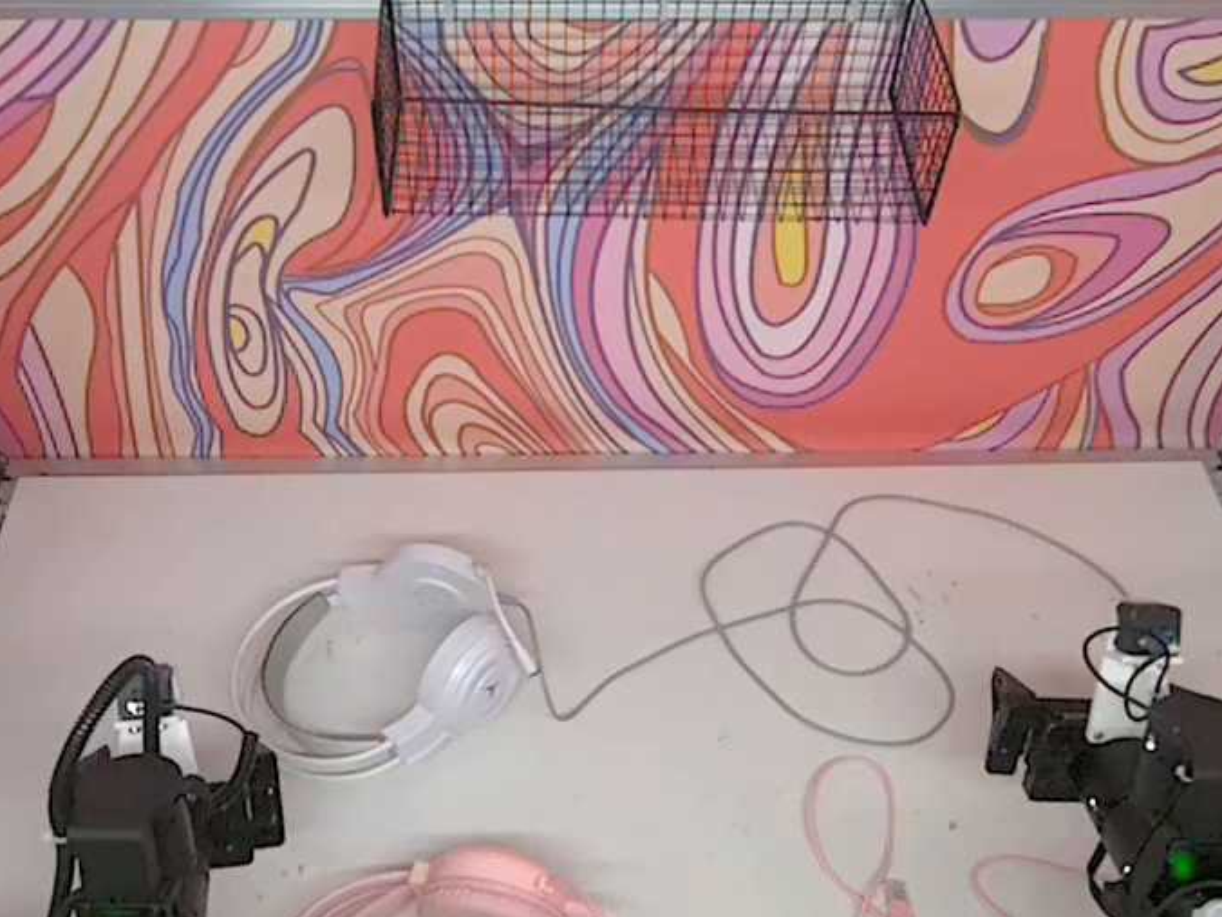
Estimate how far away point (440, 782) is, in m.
1.022
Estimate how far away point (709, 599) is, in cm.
113.8
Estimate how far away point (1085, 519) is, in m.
1.215
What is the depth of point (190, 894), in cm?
76.0
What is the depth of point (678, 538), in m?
1.186
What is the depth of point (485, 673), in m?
0.994
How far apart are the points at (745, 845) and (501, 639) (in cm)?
23.8
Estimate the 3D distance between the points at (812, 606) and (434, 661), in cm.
35.6
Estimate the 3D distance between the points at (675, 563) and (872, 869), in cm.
32.0
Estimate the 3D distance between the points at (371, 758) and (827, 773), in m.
0.350
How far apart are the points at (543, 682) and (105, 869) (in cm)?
38.9
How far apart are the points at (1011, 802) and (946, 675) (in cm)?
12.6
